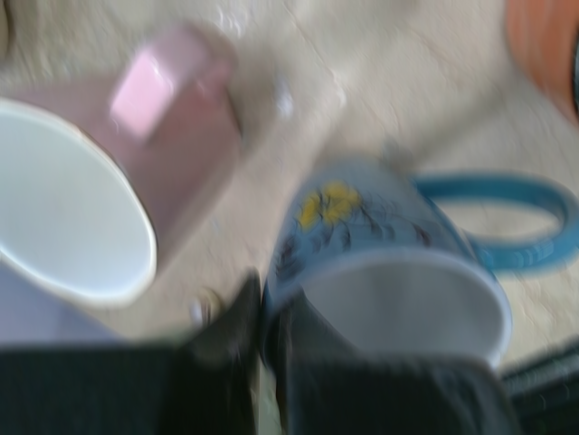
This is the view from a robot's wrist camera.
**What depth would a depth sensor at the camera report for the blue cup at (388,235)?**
10.0 centimeters

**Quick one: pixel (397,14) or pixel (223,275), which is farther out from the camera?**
pixel (223,275)

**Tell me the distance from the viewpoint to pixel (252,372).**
7.9 centimeters

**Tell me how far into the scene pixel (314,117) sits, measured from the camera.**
19.6 centimeters

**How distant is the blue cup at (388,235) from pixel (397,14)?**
11.8 centimeters

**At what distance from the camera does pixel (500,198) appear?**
13.9 centimeters

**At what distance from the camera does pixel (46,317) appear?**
37.8 centimeters

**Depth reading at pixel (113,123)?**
11.1 centimeters

